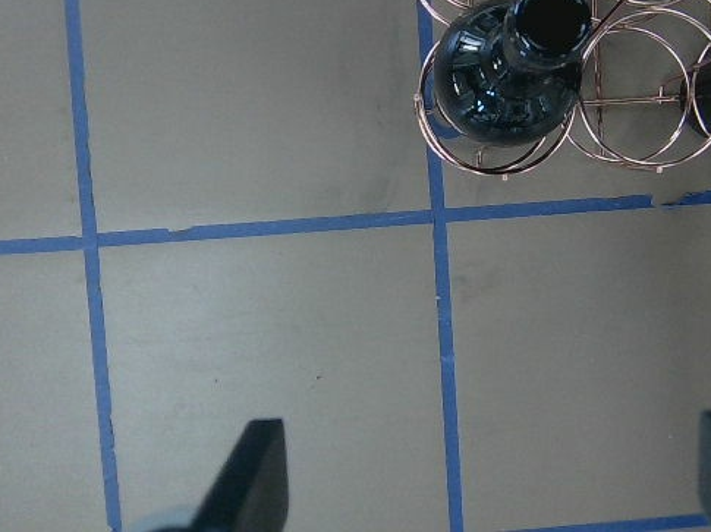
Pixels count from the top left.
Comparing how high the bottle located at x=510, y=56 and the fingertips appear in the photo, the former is higher.
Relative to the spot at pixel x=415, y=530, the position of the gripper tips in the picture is higher.
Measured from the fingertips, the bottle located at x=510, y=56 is 14.0 centimetres away.
